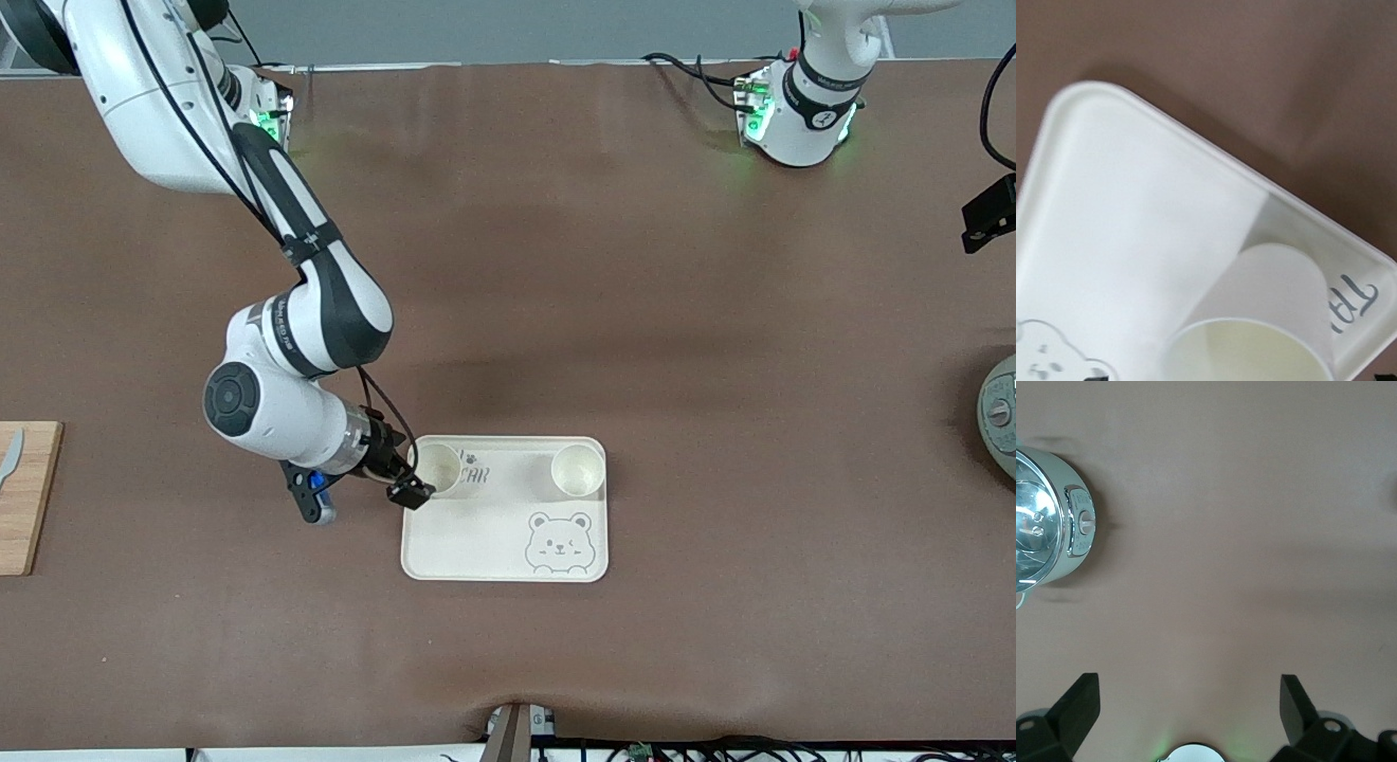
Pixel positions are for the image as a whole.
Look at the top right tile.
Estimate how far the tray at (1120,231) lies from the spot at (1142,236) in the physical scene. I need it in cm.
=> 1.5 centimetres
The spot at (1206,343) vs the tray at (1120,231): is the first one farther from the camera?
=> no
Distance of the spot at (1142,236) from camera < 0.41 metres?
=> yes
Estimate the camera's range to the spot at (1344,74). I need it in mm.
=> 203 millimetres
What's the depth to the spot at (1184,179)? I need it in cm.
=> 24.4 centimetres
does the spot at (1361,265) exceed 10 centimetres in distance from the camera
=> yes
